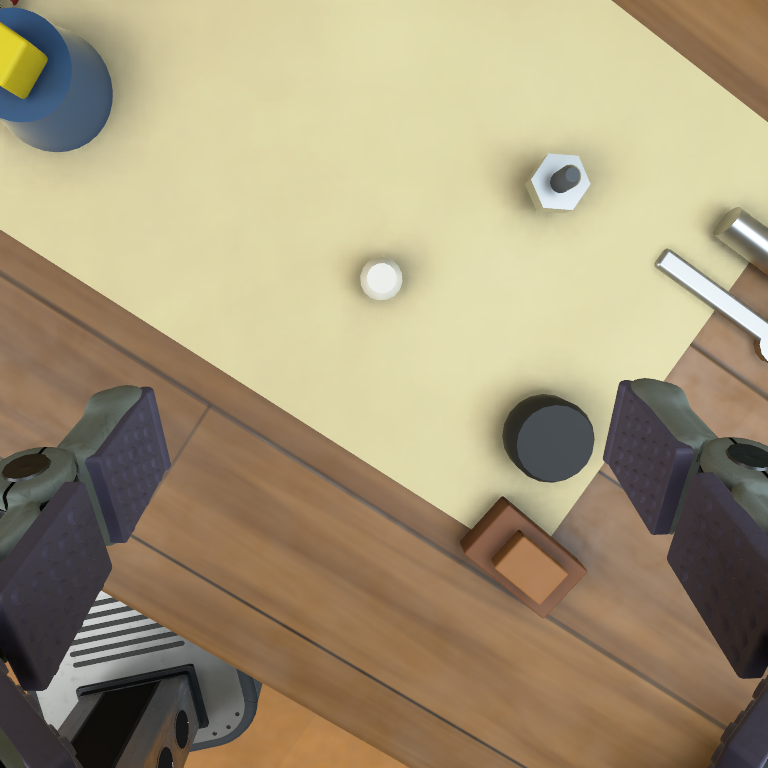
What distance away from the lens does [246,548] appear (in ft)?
1.609

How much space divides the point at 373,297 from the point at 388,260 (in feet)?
0.097

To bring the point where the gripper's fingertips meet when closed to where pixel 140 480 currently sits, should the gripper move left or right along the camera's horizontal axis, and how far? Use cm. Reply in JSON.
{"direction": "left", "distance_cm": 5.3}

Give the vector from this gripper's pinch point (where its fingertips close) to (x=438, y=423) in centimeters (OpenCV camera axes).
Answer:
(4.4, 2.4, 33.9)

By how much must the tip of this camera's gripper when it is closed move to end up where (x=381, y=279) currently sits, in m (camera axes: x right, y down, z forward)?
(-0.003, -0.086, 0.290)

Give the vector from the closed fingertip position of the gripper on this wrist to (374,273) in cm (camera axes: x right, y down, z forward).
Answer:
(-0.8, -9.0, 28.9)

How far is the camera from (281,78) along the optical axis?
0.438 meters

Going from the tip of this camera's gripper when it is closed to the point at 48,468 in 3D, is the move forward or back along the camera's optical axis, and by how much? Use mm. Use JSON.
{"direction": "back", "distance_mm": 35}

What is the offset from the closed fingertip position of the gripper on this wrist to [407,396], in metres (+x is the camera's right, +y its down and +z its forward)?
(0.018, 0.001, 0.335)

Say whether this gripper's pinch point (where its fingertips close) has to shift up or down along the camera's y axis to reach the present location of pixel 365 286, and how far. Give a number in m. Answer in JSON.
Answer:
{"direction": "up", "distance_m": 0.082}

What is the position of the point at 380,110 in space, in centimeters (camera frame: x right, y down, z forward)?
(-0.3, -20.8, 44.4)

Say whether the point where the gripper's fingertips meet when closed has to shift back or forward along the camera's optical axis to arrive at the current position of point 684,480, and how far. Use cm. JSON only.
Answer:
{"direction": "back", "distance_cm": 2.6}

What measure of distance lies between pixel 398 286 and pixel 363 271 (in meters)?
0.028

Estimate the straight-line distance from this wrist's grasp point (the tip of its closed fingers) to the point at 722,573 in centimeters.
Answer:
7.4

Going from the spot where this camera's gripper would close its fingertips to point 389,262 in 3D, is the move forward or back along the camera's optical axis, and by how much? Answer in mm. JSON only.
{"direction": "forward", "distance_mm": 292}

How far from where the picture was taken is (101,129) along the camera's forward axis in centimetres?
43.8

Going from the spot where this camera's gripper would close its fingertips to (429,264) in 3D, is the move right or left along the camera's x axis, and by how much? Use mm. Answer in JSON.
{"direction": "right", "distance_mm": 35}

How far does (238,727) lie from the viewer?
3.653ft

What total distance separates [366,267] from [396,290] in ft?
0.092

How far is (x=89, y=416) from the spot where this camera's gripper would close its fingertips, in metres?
0.065
